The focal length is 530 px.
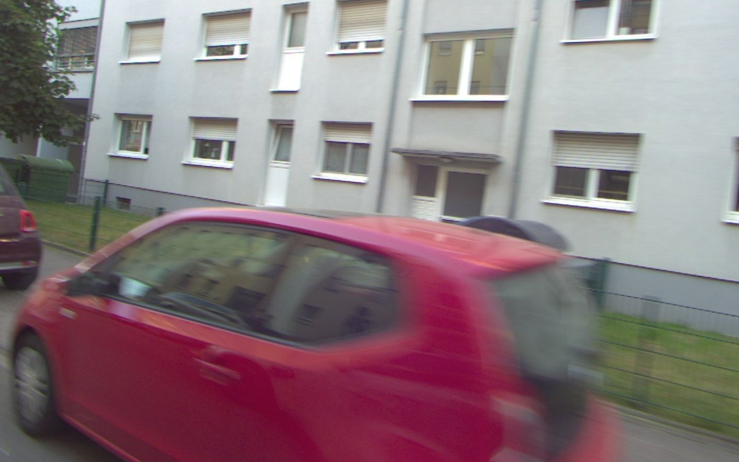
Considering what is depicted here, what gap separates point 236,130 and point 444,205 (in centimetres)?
636

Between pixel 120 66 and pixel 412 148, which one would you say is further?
pixel 120 66

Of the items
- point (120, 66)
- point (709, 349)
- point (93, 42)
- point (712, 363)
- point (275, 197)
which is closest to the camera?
point (712, 363)

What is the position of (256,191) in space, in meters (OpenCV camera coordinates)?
(-2.86, -0.98, 13.33)

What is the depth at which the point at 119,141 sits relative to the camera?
16.9m

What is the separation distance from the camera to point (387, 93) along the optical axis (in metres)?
11.4

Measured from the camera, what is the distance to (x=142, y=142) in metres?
16.2

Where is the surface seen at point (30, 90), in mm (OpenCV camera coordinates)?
(-7483, -2987, 11634)

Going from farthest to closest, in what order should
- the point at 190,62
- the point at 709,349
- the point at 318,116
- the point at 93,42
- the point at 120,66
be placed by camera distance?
the point at 93,42
the point at 120,66
the point at 190,62
the point at 318,116
the point at 709,349

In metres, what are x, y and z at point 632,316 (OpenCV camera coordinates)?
(4.37, 1.35, 8.72)

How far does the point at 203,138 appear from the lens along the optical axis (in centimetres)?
1475

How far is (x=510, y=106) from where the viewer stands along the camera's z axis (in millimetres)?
9908

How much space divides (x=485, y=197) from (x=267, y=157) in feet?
19.5

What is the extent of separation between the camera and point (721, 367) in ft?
19.4

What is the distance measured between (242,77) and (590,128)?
8.80 meters

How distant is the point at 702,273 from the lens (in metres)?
8.25

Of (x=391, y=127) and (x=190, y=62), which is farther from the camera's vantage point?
(x=190, y=62)

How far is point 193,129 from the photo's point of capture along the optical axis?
14963 millimetres

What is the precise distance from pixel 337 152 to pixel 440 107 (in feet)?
9.39

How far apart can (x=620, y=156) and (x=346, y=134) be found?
5870 mm

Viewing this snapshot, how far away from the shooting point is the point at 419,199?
36.6ft

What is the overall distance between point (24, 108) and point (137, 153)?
428cm

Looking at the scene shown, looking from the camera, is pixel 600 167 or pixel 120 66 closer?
pixel 600 167
